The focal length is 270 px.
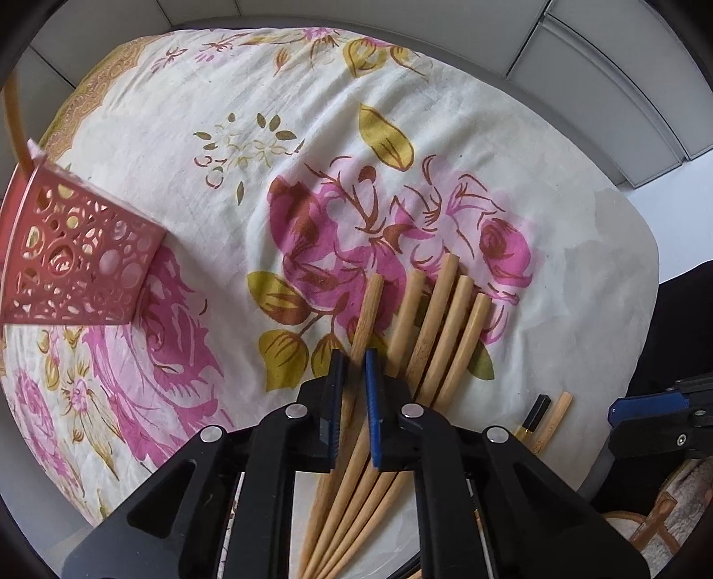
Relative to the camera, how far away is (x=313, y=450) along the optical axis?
2.68 inches

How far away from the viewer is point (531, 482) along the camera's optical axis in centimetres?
4.8

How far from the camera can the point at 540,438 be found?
117mm

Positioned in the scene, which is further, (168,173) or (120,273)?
(168,173)

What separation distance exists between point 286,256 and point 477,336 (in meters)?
0.10

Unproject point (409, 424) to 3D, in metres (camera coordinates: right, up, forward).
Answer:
(0.016, -0.041, 0.075)

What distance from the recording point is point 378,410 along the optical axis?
0.271ft

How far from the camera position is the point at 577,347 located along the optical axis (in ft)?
0.40

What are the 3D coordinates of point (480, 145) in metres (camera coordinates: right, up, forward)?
(0.073, 0.086, 0.134)

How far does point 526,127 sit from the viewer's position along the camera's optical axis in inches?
5.30

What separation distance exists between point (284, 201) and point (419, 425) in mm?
115

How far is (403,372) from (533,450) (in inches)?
3.91

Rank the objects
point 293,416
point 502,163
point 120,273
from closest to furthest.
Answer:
point 293,416
point 120,273
point 502,163

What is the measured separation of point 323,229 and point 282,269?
0.03m

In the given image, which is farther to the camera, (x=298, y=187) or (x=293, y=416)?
(x=298, y=187)

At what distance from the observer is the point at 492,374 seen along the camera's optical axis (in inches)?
4.87

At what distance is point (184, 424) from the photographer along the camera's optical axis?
0.410 feet

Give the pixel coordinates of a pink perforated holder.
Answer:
(76, 263)
